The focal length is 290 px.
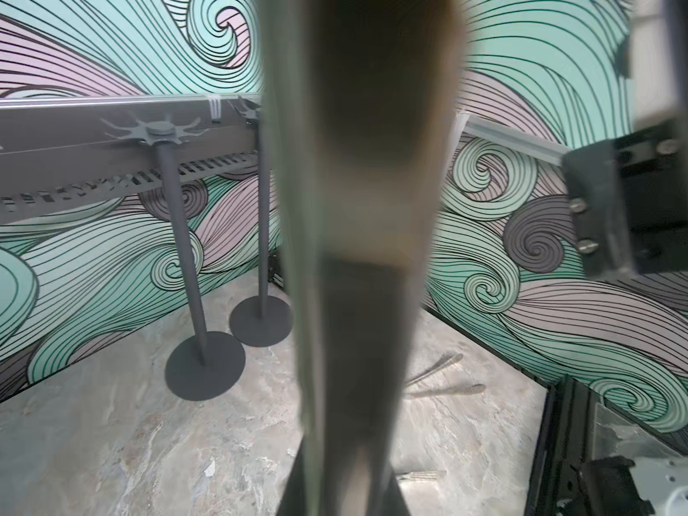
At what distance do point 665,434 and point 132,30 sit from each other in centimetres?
114.7

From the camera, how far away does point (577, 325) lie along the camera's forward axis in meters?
0.634

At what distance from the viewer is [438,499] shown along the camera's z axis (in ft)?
1.463

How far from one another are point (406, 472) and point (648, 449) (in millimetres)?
499

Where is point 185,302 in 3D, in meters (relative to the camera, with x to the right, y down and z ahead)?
(-0.368, 0.098, 0.660)

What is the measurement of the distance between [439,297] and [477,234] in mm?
205

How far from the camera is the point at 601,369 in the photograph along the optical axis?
2.081 feet

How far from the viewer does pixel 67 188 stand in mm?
297

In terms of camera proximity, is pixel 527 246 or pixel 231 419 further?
pixel 527 246

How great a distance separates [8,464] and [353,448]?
61.7cm

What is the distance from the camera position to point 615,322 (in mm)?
591

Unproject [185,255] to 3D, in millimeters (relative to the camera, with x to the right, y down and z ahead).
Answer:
(-217, -3, 388)

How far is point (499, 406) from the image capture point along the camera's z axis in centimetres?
58.6

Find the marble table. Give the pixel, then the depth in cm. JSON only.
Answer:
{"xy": [107, 429], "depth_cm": 43.8}

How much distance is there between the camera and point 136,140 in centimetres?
31.5

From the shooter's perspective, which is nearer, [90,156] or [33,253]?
[90,156]

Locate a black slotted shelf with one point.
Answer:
(40, 147)

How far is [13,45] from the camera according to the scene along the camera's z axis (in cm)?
31.5
